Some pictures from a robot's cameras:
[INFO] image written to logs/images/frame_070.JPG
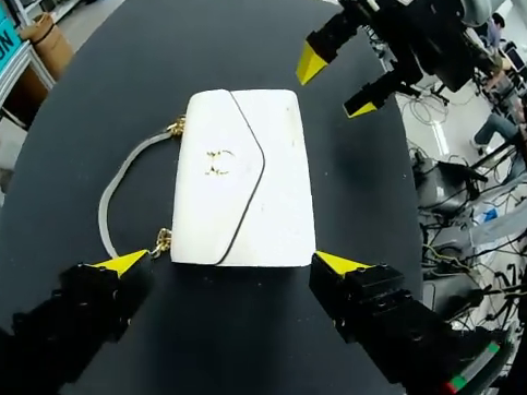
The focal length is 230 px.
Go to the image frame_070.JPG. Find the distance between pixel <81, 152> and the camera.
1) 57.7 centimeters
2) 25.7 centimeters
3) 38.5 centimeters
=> 2
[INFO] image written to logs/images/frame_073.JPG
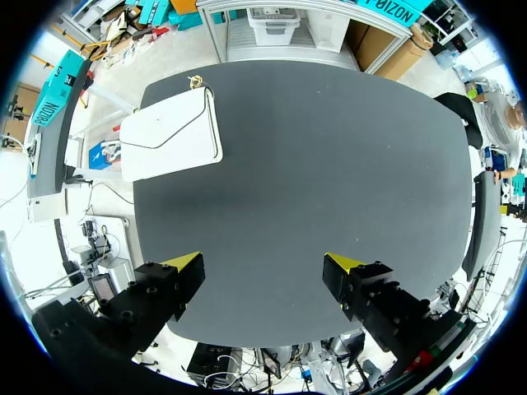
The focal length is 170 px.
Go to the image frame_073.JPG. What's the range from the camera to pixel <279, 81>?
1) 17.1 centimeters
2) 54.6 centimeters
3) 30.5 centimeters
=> 3
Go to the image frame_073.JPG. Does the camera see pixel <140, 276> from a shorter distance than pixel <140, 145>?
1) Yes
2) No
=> 1
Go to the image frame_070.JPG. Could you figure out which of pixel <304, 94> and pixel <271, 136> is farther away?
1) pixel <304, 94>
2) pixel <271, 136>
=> 1
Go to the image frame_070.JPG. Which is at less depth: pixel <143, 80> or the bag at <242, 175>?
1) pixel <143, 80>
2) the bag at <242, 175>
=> 2
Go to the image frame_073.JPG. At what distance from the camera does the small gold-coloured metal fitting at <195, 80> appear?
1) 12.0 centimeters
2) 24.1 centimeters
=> 2
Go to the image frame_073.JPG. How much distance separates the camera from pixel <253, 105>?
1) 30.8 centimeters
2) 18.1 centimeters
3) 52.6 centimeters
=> 1
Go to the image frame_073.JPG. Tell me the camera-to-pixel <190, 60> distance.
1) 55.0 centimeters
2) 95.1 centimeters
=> 2
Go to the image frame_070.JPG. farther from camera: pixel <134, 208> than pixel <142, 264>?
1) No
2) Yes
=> 2
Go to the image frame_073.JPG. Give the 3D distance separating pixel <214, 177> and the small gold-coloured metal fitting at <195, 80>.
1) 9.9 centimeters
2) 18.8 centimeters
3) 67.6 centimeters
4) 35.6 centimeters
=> 2
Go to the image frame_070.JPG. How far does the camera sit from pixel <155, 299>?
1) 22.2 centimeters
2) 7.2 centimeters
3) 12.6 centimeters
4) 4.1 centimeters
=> 1
